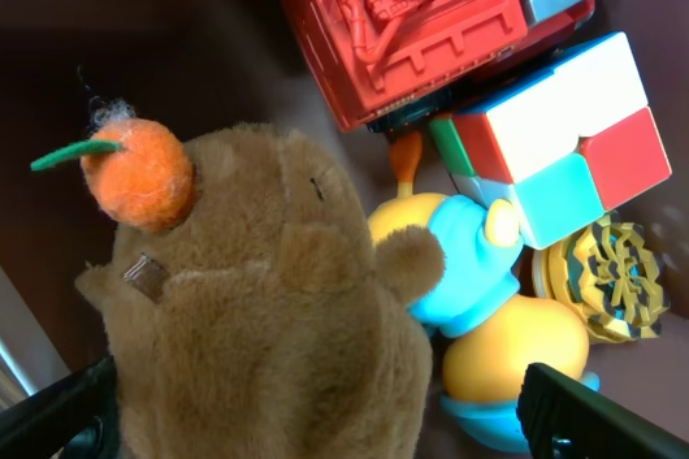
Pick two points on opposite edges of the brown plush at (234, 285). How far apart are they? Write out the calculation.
True span ≈ 9.4 cm
Edges: (77, 279), (422, 294)
Span in the image = √((422 − 77)² + (294 − 279)²) = 345 px
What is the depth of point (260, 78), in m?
0.163
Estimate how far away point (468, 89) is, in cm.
14.3
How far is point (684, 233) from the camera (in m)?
0.152
